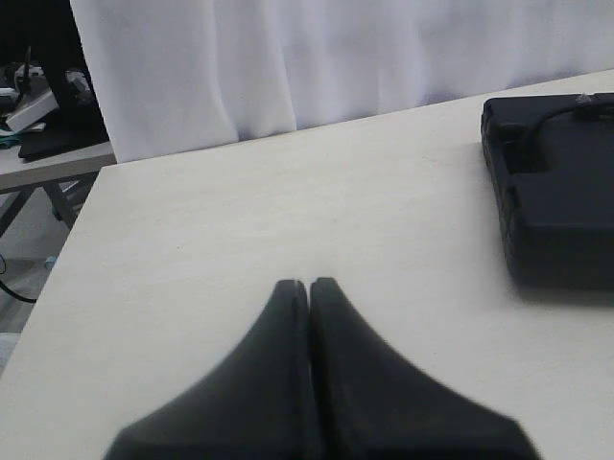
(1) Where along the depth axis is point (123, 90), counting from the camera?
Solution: approximately 23.3 in
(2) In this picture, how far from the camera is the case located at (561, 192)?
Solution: approximately 13.6 in
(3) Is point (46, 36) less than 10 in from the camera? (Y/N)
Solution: N
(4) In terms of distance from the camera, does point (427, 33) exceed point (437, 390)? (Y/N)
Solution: Y
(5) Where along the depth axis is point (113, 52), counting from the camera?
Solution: approximately 22.3 in
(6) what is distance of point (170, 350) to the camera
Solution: approximately 14.2 in
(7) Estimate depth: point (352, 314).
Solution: approximately 3.7 in
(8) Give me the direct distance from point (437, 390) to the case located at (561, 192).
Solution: approximately 12.9 in
